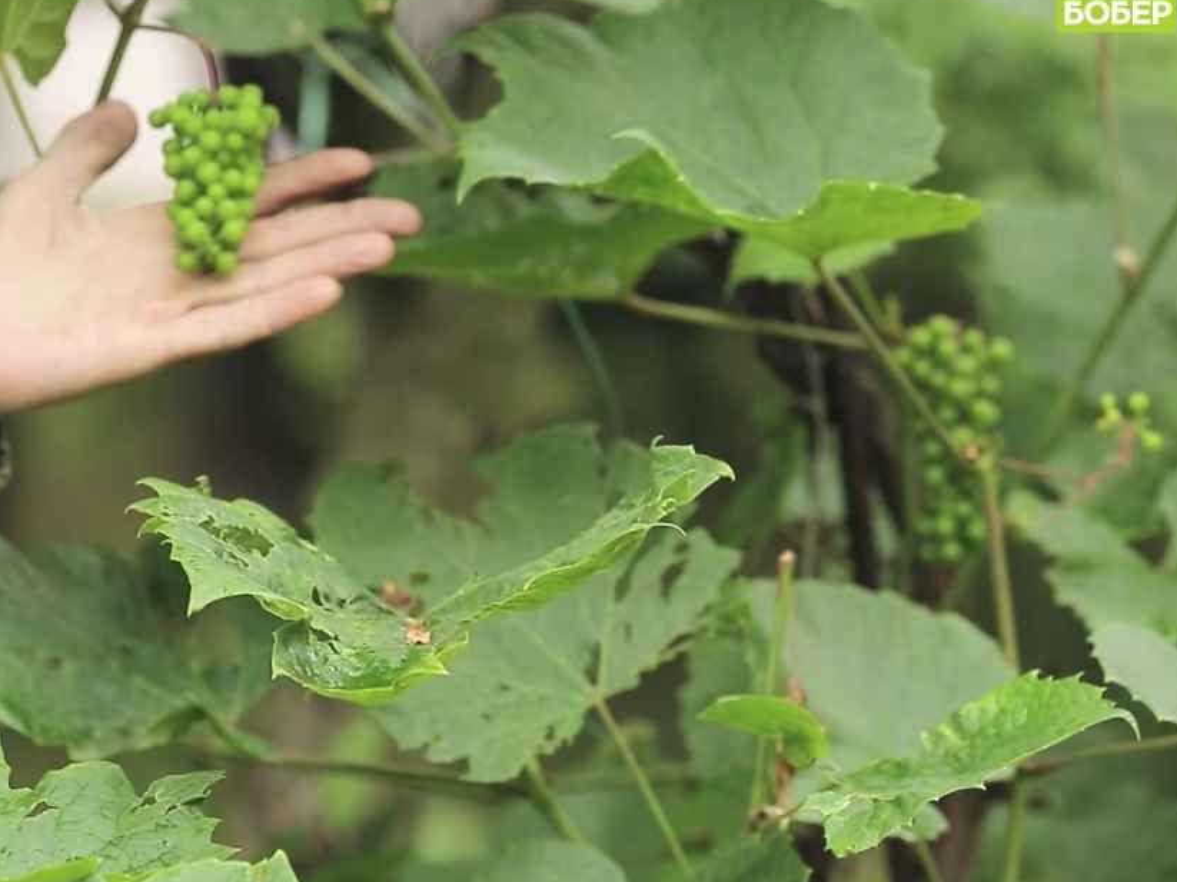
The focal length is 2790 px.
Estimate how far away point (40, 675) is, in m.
1.07
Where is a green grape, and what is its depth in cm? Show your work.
Location: (215, 172)
Edges: (203, 273), (223, 87)
Apparent size = sqrt((223 - 203)^2 + (273 - 87)^2) = 187 px
Physical size: about 7.0 cm
Distance from the camera = focal length * physical size / apparent size = 2790 * 7.0 / 187 = 104.4 cm
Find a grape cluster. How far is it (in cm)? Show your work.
Location: (967, 423)
Edges: (950, 562), (956, 320)
Apparent size = sqrt((956 - 950)^2 + (562 - 320)^2) = 242 px
Physical size: about 9.9 cm
Distance from the camera = focal length * physical size / apparent size = 2790 * 9.9 / 242 = 114.1 cm
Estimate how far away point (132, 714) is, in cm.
106.3
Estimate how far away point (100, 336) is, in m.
1.07
